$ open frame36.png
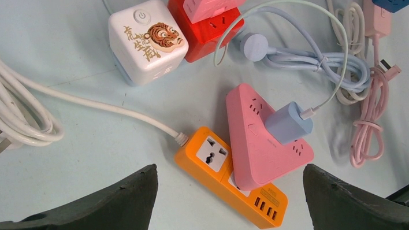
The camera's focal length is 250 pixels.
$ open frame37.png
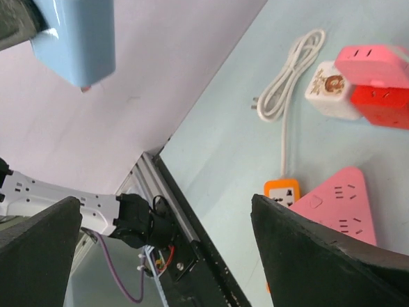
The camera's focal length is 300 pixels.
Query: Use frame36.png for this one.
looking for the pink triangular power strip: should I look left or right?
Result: Right
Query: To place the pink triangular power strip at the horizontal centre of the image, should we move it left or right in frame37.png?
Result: Left
